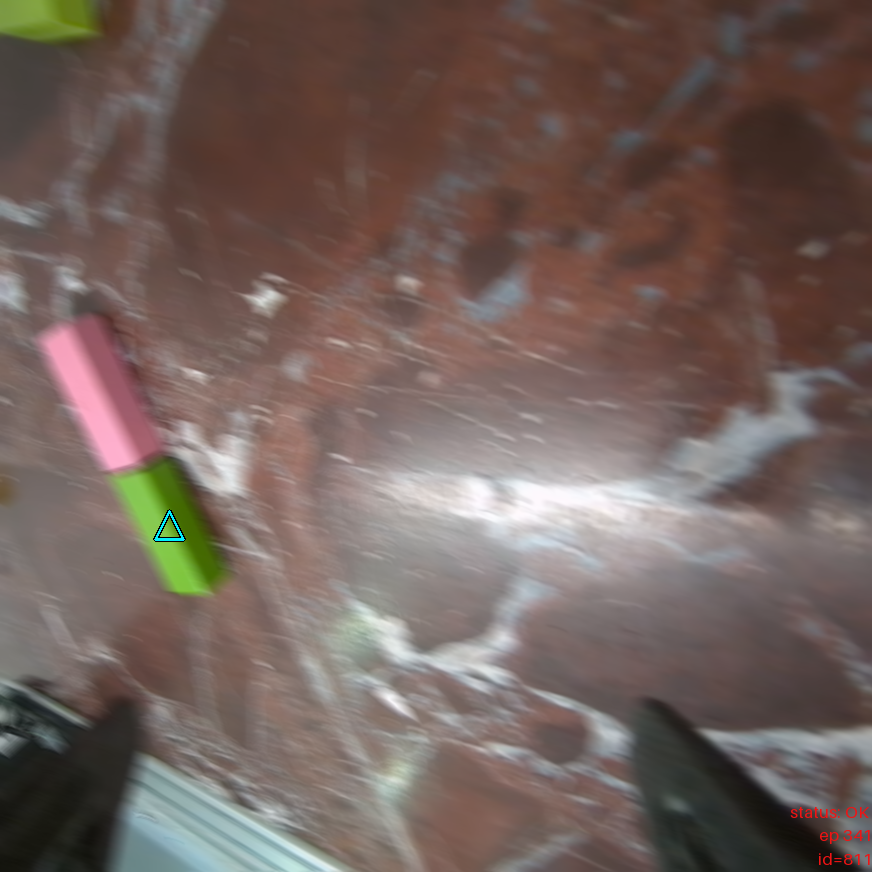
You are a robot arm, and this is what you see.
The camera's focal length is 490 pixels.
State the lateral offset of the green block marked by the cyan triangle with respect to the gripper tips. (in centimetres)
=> Left by 9.4 centimeters.
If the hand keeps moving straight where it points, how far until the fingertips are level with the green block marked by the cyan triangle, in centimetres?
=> 11.2 centimeters.
